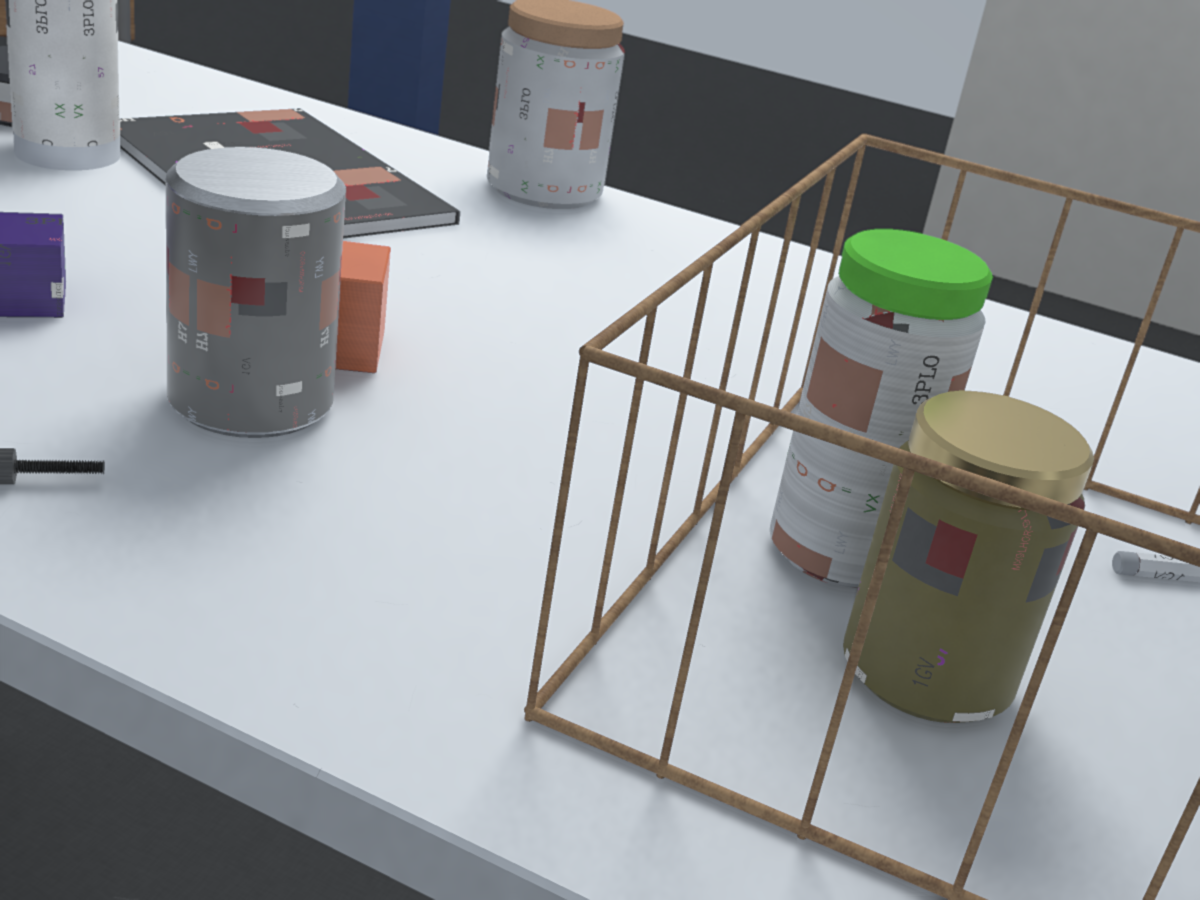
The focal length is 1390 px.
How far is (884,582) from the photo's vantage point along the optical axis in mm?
493

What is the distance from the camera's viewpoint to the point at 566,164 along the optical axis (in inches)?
35.82

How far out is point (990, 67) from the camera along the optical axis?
3393 millimetres

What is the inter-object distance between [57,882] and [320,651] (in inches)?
45.50

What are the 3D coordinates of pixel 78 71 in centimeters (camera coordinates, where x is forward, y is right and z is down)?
(83.5, -31.4, -22.8)

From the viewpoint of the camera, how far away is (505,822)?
0.430 meters

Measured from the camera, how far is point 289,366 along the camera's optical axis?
1.957 ft

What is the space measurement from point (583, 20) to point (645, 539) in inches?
16.96

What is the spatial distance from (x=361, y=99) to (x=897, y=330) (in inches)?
110.71

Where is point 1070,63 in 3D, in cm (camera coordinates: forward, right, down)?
(331.0, 112.2, -92.2)

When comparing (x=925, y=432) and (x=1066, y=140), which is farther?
(x=1066, y=140)

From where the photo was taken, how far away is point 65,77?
2.734 ft

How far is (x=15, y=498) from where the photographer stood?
0.544 m

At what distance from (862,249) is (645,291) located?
0.308 meters

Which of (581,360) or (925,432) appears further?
(925,432)

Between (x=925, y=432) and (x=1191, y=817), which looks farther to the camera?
(x=925, y=432)

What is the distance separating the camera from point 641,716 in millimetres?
484
